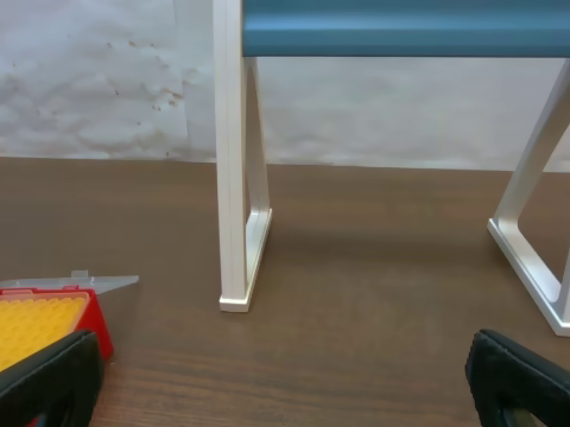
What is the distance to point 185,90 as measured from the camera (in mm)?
586

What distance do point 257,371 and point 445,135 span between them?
450mm

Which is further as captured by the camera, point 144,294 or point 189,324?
point 144,294

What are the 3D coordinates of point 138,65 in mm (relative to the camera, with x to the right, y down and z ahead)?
(-218, -220, 577)

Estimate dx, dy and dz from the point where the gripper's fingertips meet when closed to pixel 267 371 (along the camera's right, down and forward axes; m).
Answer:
(-0.013, 0.088, 0.191)

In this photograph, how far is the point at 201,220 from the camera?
478mm

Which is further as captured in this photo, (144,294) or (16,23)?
(16,23)

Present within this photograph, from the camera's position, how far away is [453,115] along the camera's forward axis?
562 mm

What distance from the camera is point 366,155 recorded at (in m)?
0.599

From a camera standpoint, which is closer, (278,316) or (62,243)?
(278,316)

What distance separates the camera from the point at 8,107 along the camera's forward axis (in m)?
0.628

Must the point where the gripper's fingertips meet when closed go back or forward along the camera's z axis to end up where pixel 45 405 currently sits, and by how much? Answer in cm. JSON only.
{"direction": "back", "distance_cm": 2.3}

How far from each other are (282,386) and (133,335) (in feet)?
0.436

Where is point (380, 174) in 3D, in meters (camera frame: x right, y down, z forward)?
(0.143, -0.057, 0.581)

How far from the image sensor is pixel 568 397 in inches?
2.58

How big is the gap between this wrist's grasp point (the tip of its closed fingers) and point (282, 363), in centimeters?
21.4

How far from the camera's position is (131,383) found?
0.283m

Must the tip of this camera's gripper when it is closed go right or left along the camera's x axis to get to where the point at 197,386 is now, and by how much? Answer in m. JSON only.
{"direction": "left", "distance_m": 0.063}

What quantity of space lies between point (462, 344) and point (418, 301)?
0.176 feet

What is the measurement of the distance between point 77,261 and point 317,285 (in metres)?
0.253

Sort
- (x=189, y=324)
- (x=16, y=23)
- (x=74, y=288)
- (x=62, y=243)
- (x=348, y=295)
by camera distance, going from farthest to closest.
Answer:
(x=16, y=23), (x=62, y=243), (x=348, y=295), (x=189, y=324), (x=74, y=288)

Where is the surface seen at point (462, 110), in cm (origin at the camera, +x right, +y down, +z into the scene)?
(25.5, -14.7, 55.8)

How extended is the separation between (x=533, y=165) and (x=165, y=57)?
493mm

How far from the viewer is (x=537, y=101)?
21.33 inches

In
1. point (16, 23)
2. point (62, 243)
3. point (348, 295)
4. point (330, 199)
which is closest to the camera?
point (348, 295)

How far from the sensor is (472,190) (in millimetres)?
535

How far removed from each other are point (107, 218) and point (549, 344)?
477 millimetres
